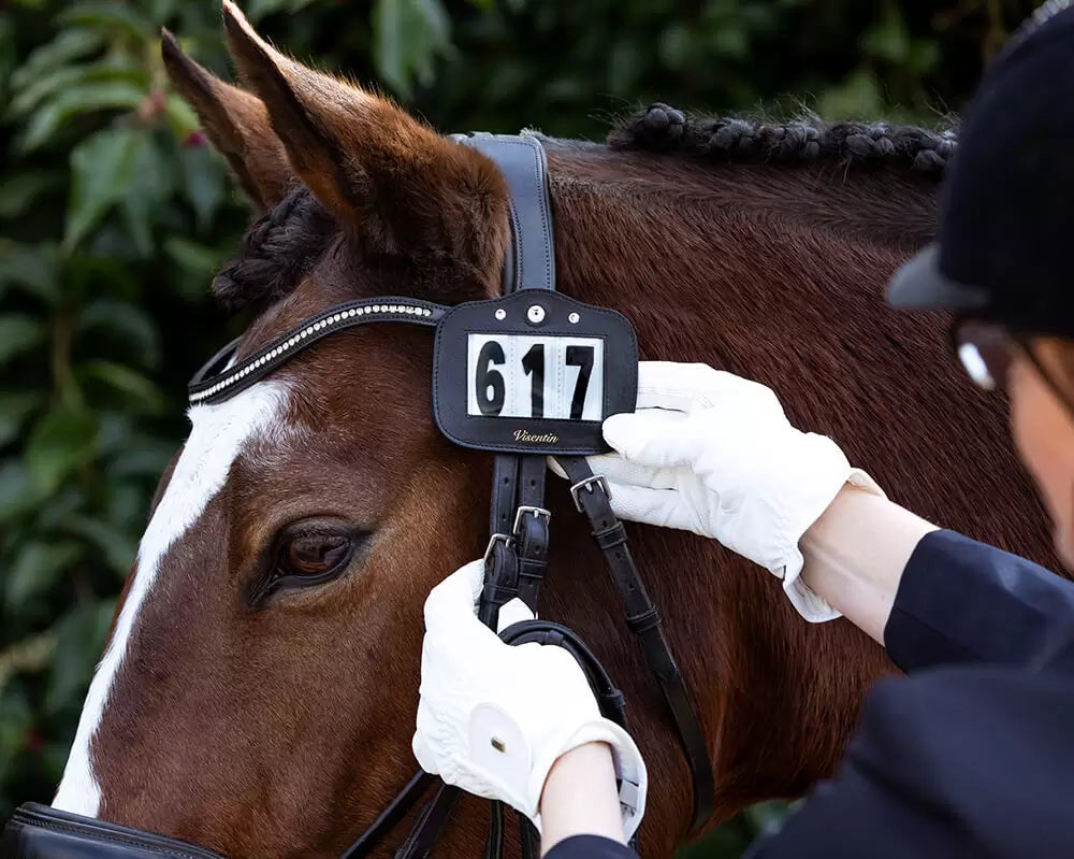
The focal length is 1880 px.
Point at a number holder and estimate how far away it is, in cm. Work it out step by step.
Position in the image: (527, 373)
Endpoints: (433, 377), (637, 369)
Span in the image = sqrt((637 - 433)**2 + (377 - 369)**2) = 204 px
Physical span ~ 11.1 cm
Depth = focal length * physical span / span in the image = 1880 * 11.1 / 204 = 102.3 cm
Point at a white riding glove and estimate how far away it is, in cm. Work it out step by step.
Position in the image: (724, 469)
Endpoints: (612, 415), (838, 613)
Span in the image = sqrt((838 - 612)**2 + (613 - 415)**2) = 300 px
Physical span ~ 15.9 cm
Depth = focal length * physical span / span in the image = 1880 * 15.9 / 300 = 99.6 cm
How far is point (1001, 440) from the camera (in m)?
1.084
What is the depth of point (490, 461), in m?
1.023
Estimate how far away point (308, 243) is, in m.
1.070
